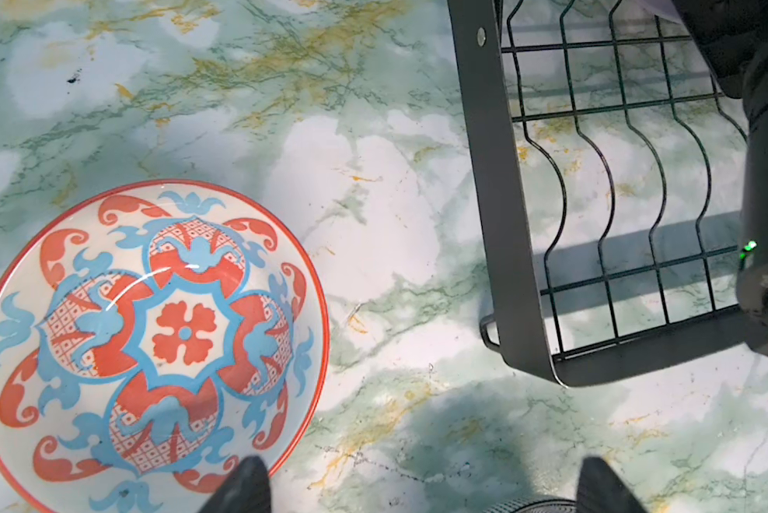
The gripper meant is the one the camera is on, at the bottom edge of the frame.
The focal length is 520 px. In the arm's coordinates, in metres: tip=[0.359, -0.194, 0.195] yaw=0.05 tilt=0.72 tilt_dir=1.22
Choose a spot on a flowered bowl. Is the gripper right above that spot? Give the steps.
Flowered bowl: pixel (152, 328)
Spot straight below the gripper: (313, 379)
Error right in the picture: about -0.068 m
Error up in the picture: about 0.017 m
Picture right, in the arm's axes = (cos(yaw), sin(yaw)) = (cos(0.05), sin(0.05)) = (0.999, 0.050)
Picture up, in the arm's axes = (-sin(yaw), cos(yaw)) = (-0.050, 0.999)
Move = error right * picture right + error up * picture up = -0.068 * (0.999, 0.050) + 0.017 * (-0.050, 0.999) = (-0.069, 0.014) m
Goal = tip + move = (0.359, -0.194) + (-0.069, 0.014) = (0.290, -0.180) m
Distance to move = sqrt((-0.069)^2 + 0.014^2) = 0.070 m
Lined up (within 0.02 m)? 0.070 >= 0.02, so no
